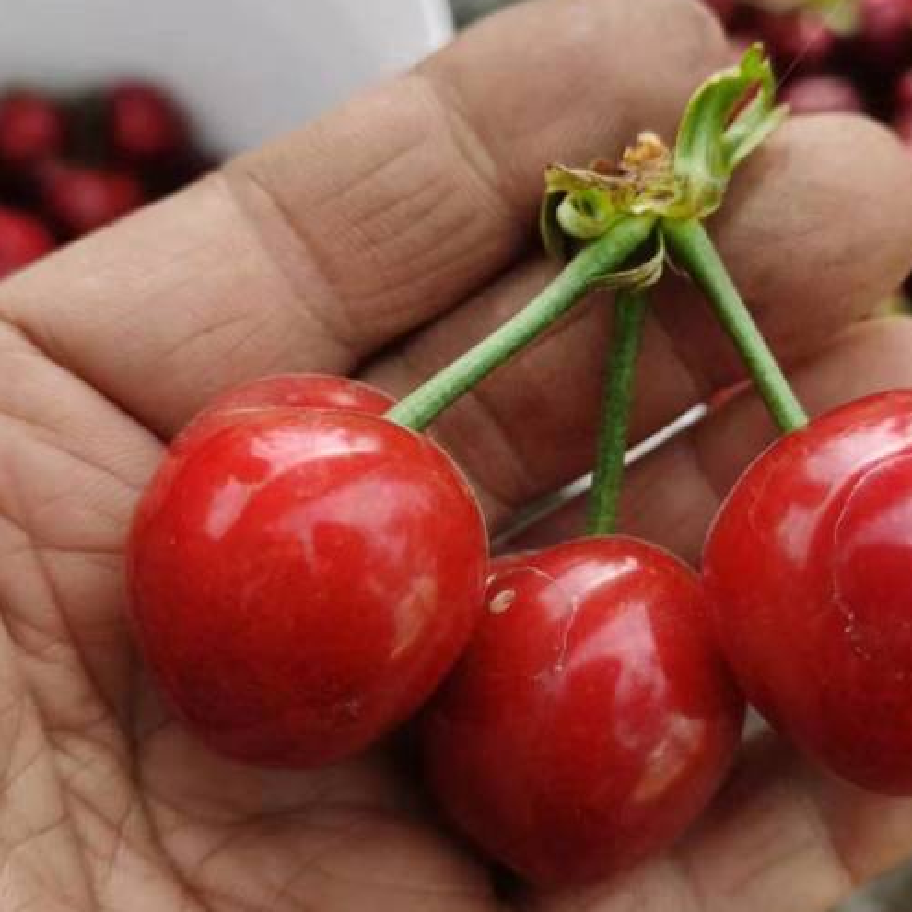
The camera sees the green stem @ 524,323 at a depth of 8.5 inches.
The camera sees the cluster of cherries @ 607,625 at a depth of 8.2 inches.
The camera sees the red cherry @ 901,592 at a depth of 7.9 inches.
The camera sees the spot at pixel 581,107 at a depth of 9.2 inches.
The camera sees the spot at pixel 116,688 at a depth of 8.9 inches.
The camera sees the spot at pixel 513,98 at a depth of 9.2 inches.
